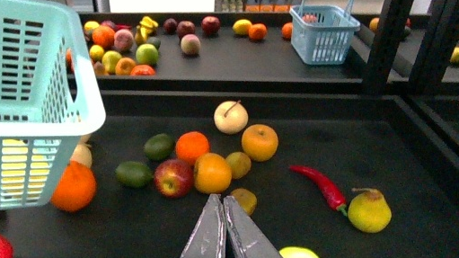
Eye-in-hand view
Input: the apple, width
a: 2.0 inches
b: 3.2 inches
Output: b
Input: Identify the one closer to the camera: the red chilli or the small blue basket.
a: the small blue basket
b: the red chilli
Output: b
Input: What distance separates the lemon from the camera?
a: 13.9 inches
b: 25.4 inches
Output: b
